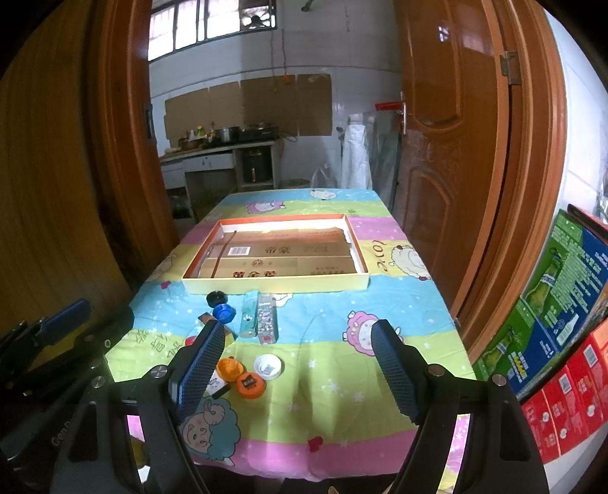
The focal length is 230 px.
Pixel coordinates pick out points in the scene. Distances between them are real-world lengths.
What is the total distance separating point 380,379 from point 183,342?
0.840 ft

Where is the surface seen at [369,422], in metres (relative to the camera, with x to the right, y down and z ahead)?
(0.070, 0.163, 0.187)

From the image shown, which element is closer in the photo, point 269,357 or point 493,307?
point 269,357

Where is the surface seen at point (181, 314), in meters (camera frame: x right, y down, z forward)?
(-0.184, 0.084, 0.324)

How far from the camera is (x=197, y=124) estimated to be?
201.0 cm

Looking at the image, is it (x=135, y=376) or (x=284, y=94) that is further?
(x=284, y=94)

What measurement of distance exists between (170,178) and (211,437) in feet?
7.271

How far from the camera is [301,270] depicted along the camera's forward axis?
40.3 centimetres

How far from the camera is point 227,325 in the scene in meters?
0.311

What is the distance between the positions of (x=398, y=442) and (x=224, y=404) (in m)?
0.186

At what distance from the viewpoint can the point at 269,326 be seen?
11.14 inches

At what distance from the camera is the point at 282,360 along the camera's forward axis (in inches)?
10.27

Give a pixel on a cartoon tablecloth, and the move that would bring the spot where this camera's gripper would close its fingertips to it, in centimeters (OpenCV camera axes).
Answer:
(341,379), offset (4.6, 9.6, 10.5)

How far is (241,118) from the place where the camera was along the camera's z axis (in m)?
2.001

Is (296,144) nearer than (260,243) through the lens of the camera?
No

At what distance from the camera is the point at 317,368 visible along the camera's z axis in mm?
250

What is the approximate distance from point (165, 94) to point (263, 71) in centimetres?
113.0

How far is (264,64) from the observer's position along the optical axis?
1689 mm
